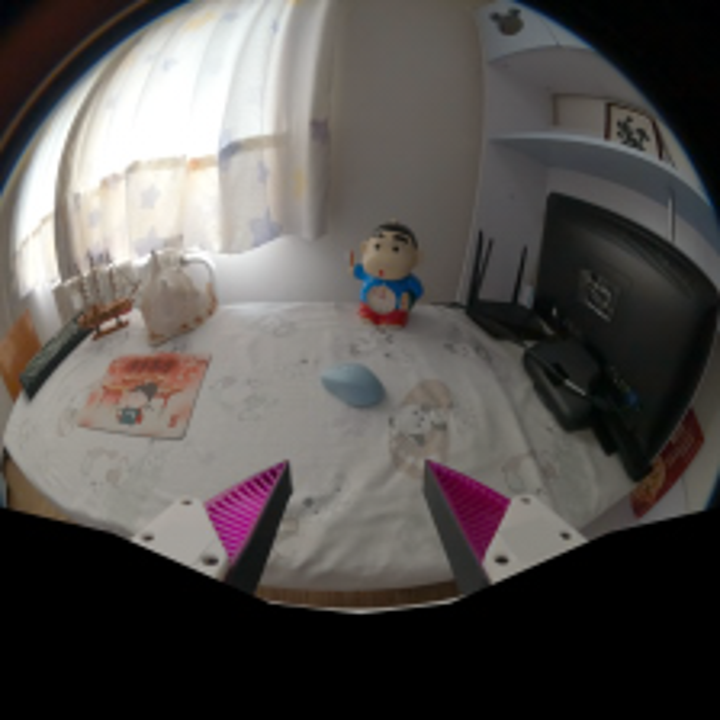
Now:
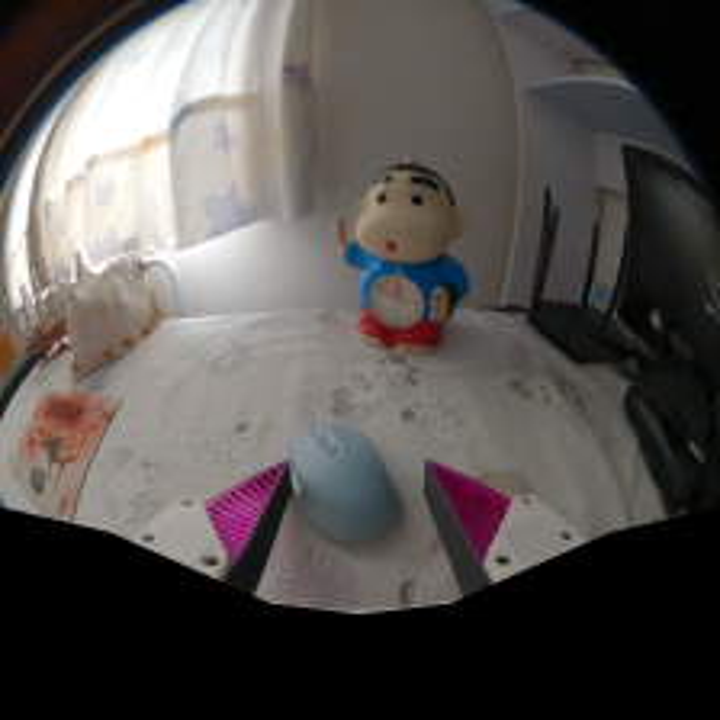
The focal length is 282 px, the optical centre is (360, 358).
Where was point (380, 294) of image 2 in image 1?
[373, 295]
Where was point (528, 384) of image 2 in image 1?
[456, 346]
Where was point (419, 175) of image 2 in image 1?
[398, 233]
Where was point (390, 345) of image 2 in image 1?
[377, 323]
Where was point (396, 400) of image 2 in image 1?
[381, 349]
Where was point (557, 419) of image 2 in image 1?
[470, 363]
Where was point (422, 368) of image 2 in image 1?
[395, 335]
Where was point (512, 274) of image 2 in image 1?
[464, 280]
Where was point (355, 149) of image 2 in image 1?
[356, 188]
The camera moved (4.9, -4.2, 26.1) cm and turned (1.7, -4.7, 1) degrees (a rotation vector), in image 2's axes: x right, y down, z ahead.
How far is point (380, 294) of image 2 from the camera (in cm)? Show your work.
Same point in image 1: (373, 295)
Lens distortion: small
Corrected for the turn = (373, 295) rotated by (-1.7, 4.7, -1) degrees = (395, 303)
Disparity in x = 395 - 380 = 15 px
Pixels from centre = 395 - 360 = 35 px
Depth = (focal length * move right - pixels from centre * move ahead) / disparity = (282 * 4.9 - 35 * 26.1) / 15 = (1381.8 - 913.5) / 15 = 468.3 / 15 = 31.2 cm
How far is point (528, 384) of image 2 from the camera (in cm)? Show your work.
Same point in image 1: (456, 346)
Lens distortion: too large to triangulate
Depth by eye ~ 28.2 cm
